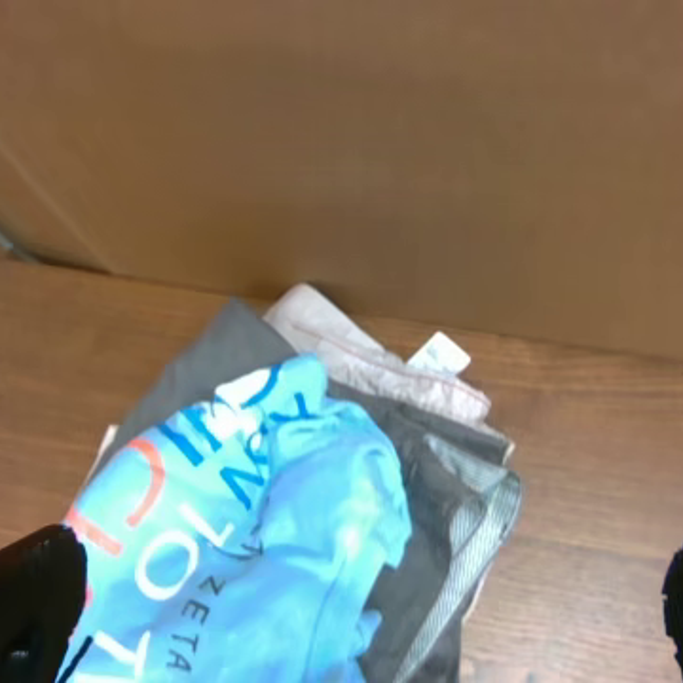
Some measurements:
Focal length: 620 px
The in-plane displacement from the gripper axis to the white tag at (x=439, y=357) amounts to 50 mm right and 169 mm down.
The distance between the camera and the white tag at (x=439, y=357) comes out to 522 mm.
